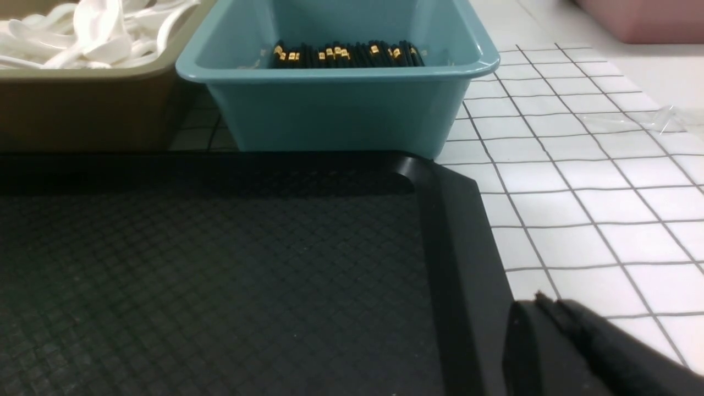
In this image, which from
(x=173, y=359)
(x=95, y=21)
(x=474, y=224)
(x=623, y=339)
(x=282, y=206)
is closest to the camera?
(x=623, y=339)

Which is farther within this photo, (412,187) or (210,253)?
(412,187)

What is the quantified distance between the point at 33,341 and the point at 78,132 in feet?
0.594

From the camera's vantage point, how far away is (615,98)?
0.522 m

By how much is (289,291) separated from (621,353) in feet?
0.769

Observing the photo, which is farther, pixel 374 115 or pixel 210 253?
pixel 374 115

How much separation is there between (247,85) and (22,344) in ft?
0.674

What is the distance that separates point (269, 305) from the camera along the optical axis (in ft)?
0.959

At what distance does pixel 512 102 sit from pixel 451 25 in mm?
105

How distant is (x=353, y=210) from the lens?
0.365 metres

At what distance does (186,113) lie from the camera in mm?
472

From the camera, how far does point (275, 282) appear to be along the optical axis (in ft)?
1.009

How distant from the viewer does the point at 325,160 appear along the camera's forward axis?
1.313ft

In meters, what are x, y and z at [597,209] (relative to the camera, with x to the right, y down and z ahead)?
(0.174, 0.002, 0.371)

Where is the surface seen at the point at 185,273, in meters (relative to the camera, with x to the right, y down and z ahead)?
(-0.111, 0.042, 0.314)

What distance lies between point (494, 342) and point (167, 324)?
0.584 ft

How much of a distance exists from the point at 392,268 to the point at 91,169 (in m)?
0.259

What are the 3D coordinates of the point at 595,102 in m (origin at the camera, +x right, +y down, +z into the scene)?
(0.239, -0.108, 0.514)

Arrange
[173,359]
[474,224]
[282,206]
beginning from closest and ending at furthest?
1. [173,359]
2. [474,224]
3. [282,206]

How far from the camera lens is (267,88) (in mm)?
351

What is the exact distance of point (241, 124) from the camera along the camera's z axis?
384 mm

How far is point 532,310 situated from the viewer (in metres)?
0.102

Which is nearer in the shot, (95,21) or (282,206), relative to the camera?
(282,206)
